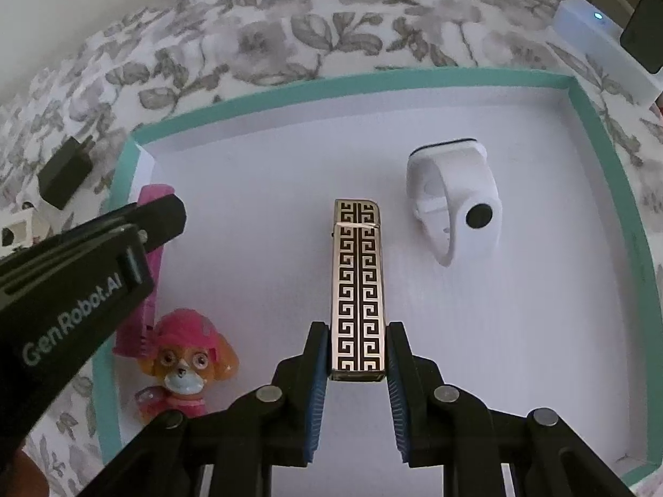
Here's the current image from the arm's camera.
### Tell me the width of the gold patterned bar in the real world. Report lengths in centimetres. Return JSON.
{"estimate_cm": 1.9}

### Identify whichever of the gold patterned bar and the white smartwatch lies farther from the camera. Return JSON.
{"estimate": "gold patterned bar"}

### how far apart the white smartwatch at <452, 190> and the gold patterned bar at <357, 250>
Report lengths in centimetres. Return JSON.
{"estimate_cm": 4.7}

